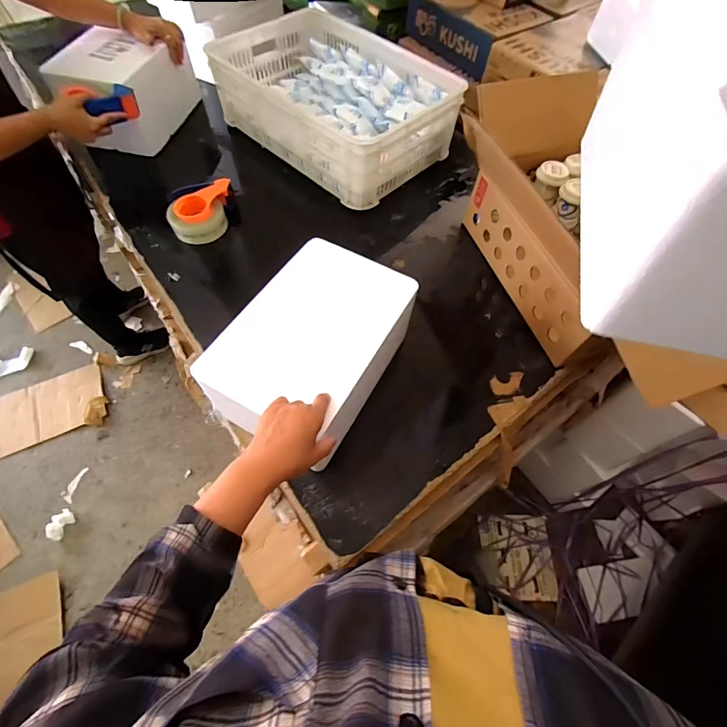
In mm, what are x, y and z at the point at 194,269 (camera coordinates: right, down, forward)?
(-381, -213, 828)

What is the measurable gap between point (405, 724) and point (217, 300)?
2.482 feet

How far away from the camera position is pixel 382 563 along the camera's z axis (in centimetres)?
30.5

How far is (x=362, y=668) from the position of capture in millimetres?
214

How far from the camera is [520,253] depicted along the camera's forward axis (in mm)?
757

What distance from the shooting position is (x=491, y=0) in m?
1.135

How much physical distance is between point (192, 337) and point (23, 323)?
4.670ft

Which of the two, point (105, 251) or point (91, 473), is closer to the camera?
point (91, 473)

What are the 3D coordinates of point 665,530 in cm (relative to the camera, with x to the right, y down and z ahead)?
(108.4, 59.9, 131.6)

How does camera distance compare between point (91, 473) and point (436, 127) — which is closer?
point (436, 127)

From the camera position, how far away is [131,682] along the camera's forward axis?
0.253 metres

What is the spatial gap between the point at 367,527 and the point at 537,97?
3.661ft

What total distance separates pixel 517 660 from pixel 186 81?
1421 millimetres

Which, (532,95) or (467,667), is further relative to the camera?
(532,95)

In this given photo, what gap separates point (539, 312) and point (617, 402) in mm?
397

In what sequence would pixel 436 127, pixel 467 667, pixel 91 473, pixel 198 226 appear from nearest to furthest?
pixel 467 667, pixel 198 226, pixel 436 127, pixel 91 473

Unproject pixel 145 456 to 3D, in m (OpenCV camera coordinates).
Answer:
(-0.842, 0.359, 1.414)

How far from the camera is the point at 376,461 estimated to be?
661mm

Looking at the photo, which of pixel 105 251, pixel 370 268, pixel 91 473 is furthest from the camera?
pixel 105 251

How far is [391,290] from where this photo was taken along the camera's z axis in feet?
2.073

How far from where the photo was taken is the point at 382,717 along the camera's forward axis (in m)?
0.194

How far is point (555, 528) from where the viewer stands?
4.376 ft

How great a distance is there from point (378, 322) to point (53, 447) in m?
1.495
